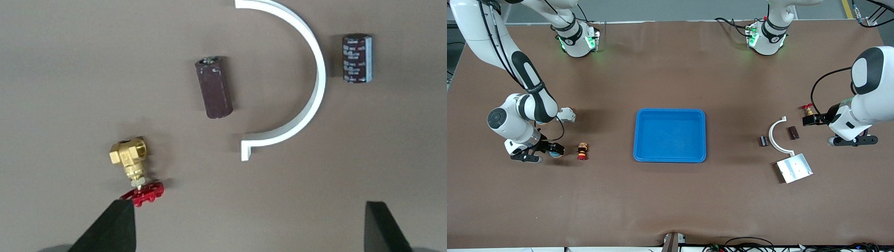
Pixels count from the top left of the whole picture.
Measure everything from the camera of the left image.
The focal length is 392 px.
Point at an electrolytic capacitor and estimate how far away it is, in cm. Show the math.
Location: (356, 60)
Opposite edges: (357, 33), (357, 83)
Size in pixels = 83 - 33 = 50 px
Physical size: about 5.0 cm
Distance from the camera = focal length * physical size / size in pixels = 392 * 5.0 / 50 = 39.2 cm
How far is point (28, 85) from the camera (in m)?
0.443
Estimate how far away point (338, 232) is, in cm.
49.6
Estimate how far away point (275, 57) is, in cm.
42.3
